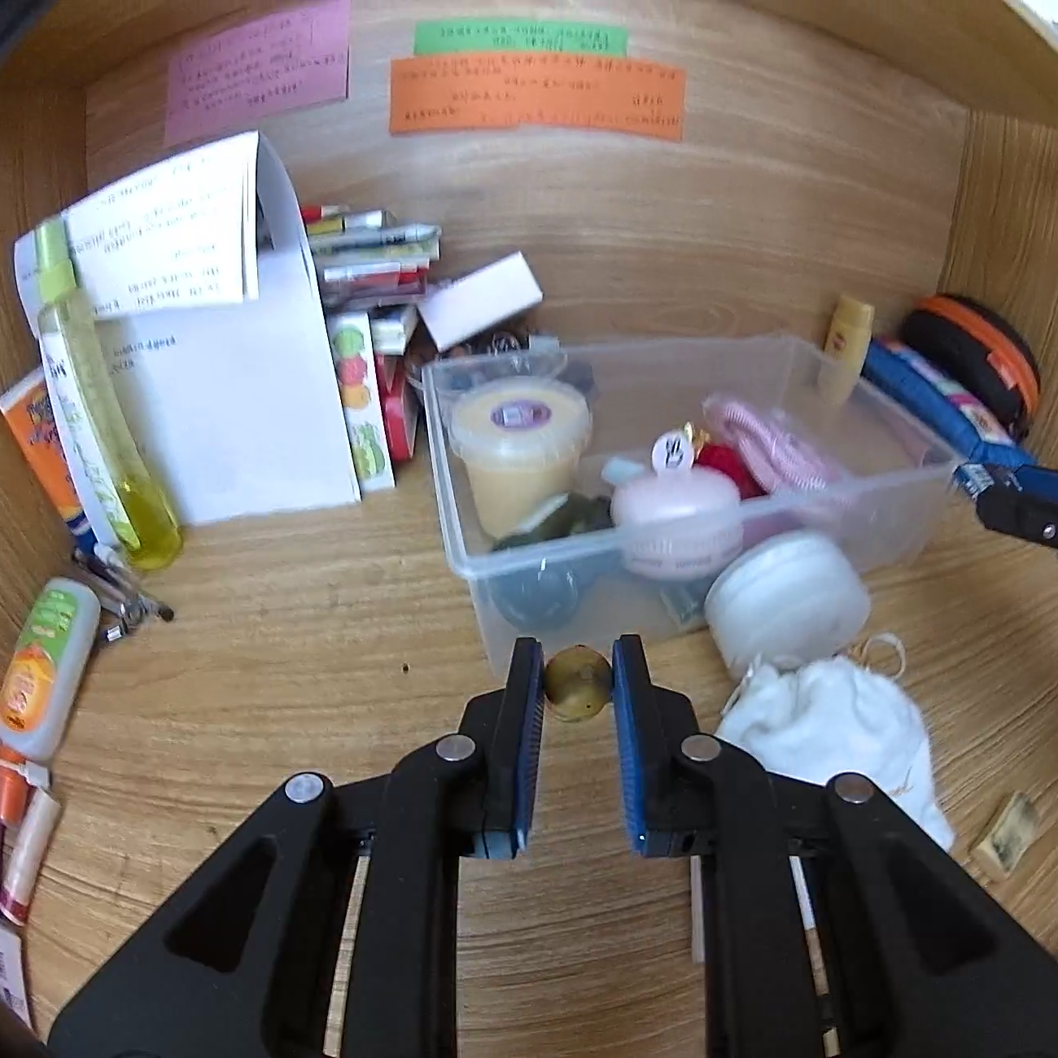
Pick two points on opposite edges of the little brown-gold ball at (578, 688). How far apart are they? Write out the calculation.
True span: about 1.9 cm
Opposite edges: (578, 645), (578, 723)
Apparent span = 723 - 645 = 78 px
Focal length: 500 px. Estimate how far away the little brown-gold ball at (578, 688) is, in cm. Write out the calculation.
Depth = focal length * true span / apparent span = 500 * 1.9 / 78 = 12.2 cm
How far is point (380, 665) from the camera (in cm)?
19.7
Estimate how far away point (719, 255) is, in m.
0.350
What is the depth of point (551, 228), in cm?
31.4
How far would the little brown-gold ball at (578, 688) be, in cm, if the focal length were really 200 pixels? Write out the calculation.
Depth = focal length * true span / apparent span = 200 * 1.9 / 78 = 4.9 cm
